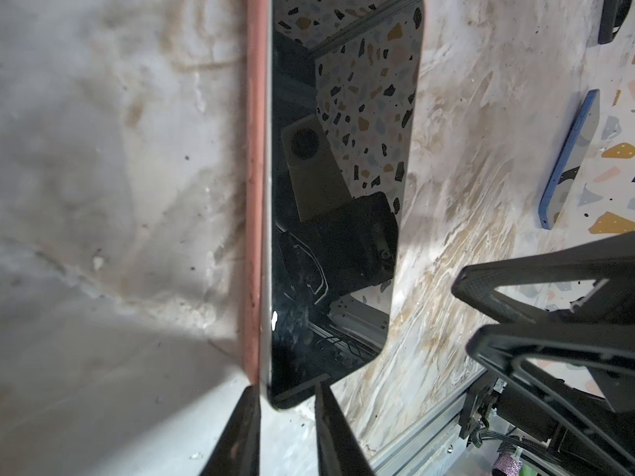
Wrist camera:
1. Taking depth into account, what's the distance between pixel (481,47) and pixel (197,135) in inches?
Approx. 7.0 inches.
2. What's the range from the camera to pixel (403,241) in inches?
Approx. 6.4 inches.
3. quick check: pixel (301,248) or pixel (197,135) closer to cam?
Pixel (197,135).
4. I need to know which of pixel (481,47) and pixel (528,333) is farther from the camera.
Pixel (481,47).
